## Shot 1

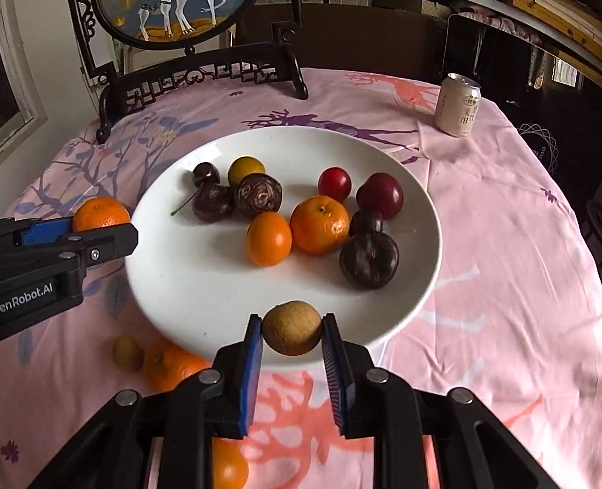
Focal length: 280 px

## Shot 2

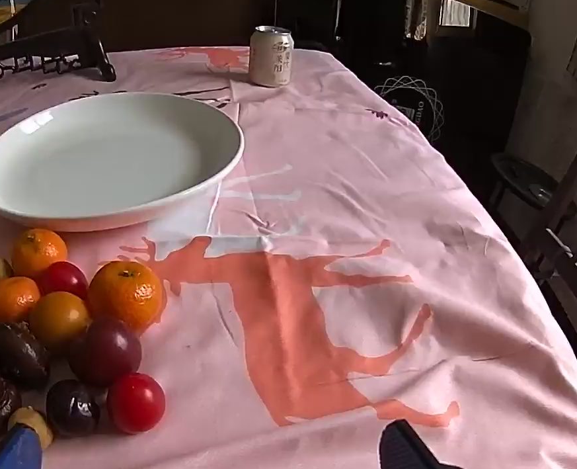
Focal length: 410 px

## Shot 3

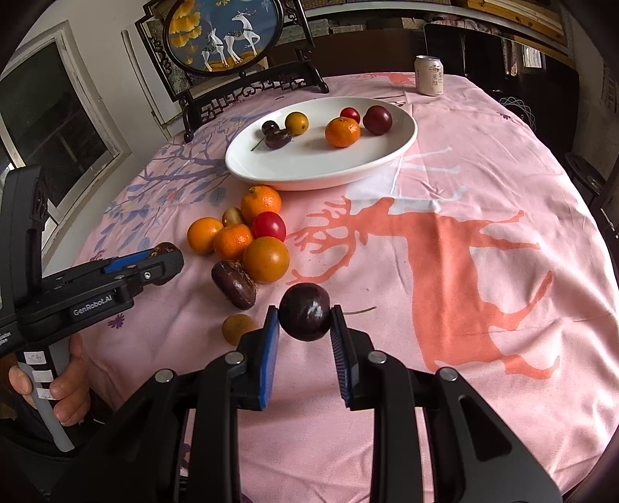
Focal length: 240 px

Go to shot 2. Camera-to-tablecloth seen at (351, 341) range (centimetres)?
24.9cm

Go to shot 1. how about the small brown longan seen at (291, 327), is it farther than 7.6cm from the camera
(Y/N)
Y

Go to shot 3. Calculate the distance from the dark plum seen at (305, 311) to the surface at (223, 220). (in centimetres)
15.6cm

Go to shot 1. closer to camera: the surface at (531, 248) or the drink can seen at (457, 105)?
the surface at (531, 248)

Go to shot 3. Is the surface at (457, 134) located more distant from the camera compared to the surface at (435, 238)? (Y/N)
Y

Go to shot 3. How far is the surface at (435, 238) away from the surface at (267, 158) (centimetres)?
24.0cm

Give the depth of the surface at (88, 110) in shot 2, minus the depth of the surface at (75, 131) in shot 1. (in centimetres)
-55.1cm

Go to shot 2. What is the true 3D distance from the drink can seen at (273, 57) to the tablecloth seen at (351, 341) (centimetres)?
46.7cm

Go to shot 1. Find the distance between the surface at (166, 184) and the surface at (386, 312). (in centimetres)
22.5cm

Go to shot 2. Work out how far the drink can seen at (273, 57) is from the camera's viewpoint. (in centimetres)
57.3cm

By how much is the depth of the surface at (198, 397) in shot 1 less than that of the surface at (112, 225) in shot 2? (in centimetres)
21.2cm

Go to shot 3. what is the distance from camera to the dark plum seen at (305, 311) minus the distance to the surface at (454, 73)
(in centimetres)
-60.7cm

